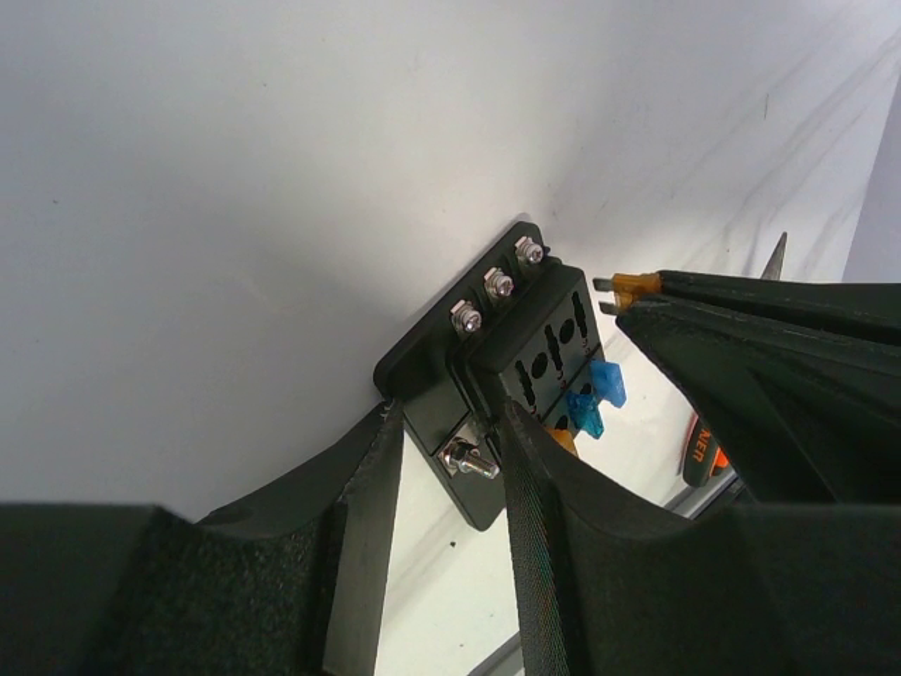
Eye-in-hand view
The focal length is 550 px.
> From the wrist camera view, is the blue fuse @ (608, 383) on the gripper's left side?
no
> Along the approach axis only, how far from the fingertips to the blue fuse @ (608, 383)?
~2.1 cm
